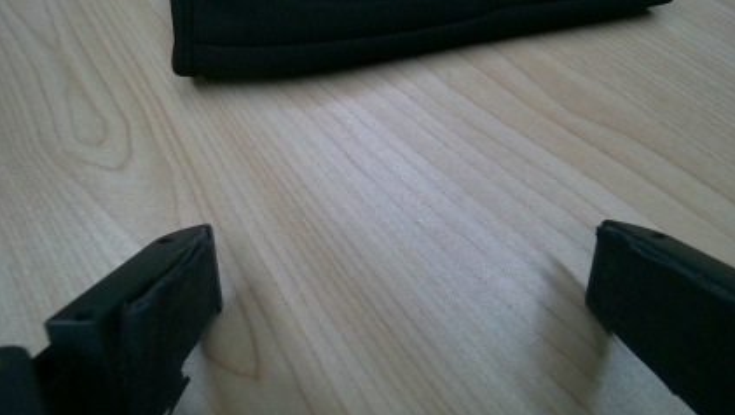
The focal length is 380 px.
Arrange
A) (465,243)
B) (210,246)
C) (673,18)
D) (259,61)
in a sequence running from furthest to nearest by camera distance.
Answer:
(673,18) → (259,61) → (465,243) → (210,246)

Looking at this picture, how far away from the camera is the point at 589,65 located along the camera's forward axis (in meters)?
0.138

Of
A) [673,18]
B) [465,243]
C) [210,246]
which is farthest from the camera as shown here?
[673,18]

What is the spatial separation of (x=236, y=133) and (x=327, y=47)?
0.043 metres

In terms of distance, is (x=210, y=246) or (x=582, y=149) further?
(x=582, y=149)

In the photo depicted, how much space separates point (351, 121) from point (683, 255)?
9.3 cm

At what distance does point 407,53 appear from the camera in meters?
0.138

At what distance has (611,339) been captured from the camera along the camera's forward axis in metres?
0.095

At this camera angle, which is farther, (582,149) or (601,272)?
(582,149)

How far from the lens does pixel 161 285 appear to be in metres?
0.062

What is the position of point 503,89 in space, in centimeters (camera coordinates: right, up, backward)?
(4.8, 4.1, -13.3)

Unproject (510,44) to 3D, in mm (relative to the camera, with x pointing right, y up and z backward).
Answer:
(54, 62, -143)

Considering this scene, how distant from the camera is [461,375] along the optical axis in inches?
3.58

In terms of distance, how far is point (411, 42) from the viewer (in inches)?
5.33

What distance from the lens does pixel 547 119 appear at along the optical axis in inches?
4.99

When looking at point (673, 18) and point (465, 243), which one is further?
point (673, 18)

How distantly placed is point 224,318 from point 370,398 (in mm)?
42

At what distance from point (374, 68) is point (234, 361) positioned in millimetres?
105

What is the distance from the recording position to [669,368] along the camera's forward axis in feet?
0.222

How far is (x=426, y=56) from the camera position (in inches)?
5.49

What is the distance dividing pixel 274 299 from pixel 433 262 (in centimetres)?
4.4

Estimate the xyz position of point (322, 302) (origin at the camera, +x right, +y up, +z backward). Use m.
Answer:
(-0.012, -0.025, -0.099)

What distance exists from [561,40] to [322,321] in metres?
0.135
